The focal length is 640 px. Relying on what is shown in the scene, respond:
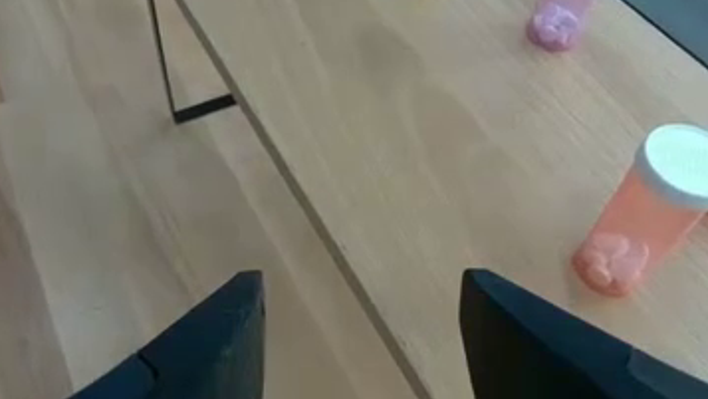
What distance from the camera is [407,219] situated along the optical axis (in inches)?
9.40

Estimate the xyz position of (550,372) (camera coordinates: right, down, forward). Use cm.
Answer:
(2.3, 2.0, 7.6)

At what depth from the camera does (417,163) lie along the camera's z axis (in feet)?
0.835

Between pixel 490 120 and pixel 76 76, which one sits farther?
pixel 76 76

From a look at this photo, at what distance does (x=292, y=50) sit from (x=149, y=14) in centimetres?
28.3

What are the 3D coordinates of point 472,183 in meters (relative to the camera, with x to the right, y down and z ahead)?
(0.045, -0.006, 0.251)

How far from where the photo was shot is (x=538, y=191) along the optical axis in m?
0.252

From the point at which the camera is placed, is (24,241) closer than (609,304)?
No

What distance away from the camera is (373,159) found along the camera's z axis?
254mm

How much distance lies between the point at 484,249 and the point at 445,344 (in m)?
0.041

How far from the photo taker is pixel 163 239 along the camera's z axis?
1.296 feet

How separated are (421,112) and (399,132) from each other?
0.015m

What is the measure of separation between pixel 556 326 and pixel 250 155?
0.373 metres

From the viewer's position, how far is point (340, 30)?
0.974 ft

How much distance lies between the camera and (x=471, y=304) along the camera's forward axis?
0.334 feet

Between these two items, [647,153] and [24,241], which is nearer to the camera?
[647,153]

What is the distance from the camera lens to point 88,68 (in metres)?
0.475

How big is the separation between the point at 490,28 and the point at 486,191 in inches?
3.80

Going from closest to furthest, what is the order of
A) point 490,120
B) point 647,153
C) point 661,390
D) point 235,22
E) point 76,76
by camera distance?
point 661,390, point 647,153, point 490,120, point 235,22, point 76,76

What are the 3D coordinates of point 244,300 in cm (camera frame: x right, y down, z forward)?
(-1.6, 1.4, 9.2)

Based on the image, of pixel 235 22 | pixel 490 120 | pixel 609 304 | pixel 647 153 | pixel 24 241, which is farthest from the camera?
pixel 24 241

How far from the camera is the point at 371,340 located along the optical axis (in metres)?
0.372

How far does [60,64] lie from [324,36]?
27.9 centimetres
